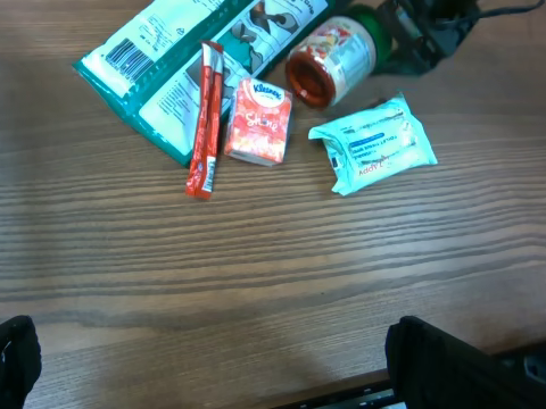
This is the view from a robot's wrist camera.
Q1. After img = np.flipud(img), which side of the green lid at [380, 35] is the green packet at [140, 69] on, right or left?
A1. Left

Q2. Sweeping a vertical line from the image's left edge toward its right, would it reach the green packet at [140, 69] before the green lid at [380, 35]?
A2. Yes

